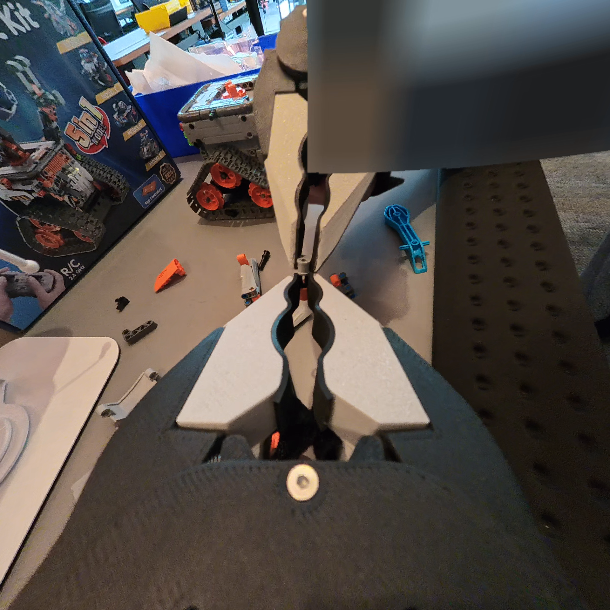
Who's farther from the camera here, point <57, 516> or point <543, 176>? Point <543, 176>.
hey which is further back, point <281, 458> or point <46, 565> Point <281, 458>.
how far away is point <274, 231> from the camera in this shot 32.0cm.
